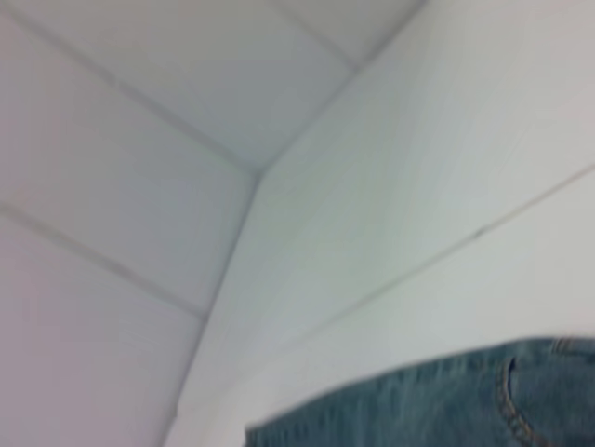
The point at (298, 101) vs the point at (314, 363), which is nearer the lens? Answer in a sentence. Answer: The point at (314, 363) is nearer.
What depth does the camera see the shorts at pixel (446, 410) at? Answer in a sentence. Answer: It's roughly 37.9 centimetres from the lens.
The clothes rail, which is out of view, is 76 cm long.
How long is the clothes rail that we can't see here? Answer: The clothes rail is 76 cm long.
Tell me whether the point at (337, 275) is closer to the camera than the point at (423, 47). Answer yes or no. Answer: yes
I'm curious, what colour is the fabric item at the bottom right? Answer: Blue
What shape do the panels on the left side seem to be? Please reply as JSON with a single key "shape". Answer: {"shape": "rectangular"}
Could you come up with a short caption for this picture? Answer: Denim garment below pale panels
